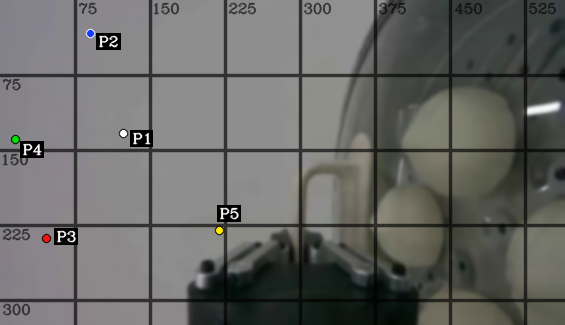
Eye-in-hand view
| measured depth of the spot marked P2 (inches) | 19 |
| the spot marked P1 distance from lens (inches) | 19 |
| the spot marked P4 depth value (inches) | 18 |
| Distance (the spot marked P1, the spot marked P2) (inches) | 7 |
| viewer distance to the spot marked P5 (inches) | 20 |
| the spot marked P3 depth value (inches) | 19 |
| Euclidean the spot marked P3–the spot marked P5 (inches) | 11 |
